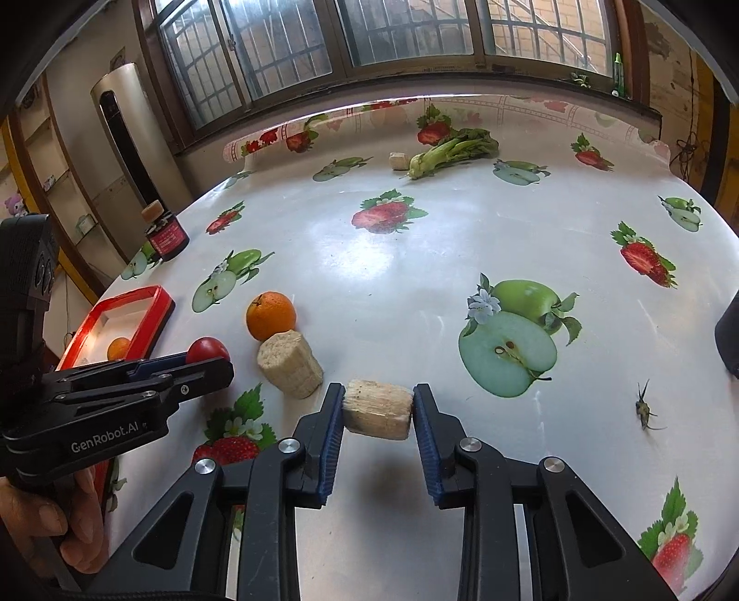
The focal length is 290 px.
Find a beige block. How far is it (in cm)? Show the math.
Position in the image: (375, 409)
Opposite edges: (342, 404), (410, 414)
Span in the image = √((410 − 342)² + (414 − 404)²) = 69 px
Physical span ≈ 2.7 cm
Depth = focal length × physical span ÷ span in the image = 290 × 2.7 ÷ 69 = 11.3 cm
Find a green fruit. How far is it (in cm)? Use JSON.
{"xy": [509, 351], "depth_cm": 15.1}
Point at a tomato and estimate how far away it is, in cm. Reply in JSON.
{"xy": [206, 347], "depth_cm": 15.3}
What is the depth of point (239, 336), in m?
0.202
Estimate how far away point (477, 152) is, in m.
0.326
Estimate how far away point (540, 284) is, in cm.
17.7
